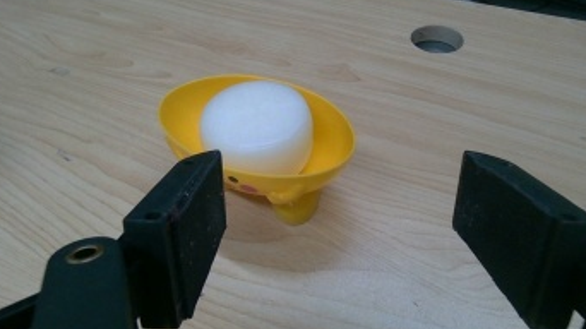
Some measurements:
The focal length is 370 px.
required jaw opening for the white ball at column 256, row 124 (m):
0.061
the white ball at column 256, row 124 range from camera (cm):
20.3
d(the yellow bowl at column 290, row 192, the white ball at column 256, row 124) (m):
0.042
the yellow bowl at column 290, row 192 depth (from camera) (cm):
20.0
